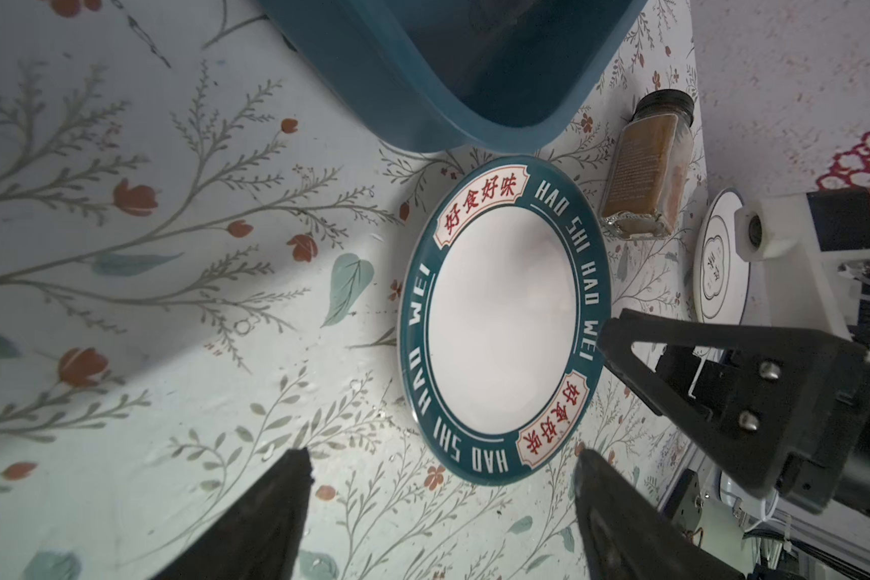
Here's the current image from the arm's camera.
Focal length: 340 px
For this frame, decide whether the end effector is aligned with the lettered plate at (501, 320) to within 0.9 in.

no

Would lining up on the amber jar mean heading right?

yes

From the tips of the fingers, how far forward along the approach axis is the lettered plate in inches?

approx. 5 in

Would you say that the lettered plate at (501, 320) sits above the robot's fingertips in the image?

yes

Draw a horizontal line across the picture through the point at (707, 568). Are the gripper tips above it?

yes

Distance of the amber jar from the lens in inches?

approx. 10 in

